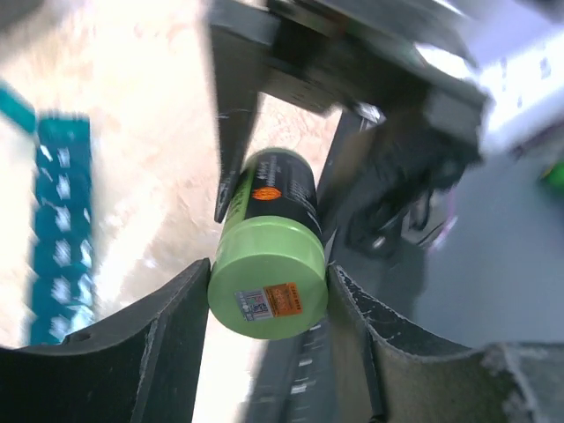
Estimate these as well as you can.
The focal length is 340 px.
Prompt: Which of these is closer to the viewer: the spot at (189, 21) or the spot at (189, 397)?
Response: the spot at (189, 397)

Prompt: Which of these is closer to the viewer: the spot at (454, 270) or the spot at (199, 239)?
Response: the spot at (199, 239)

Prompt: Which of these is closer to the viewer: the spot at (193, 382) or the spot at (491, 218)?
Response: the spot at (193, 382)

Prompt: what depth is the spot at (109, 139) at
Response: 0.335 metres

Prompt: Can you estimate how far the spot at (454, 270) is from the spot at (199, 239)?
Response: 0.323 metres

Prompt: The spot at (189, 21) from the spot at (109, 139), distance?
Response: 0.218 metres

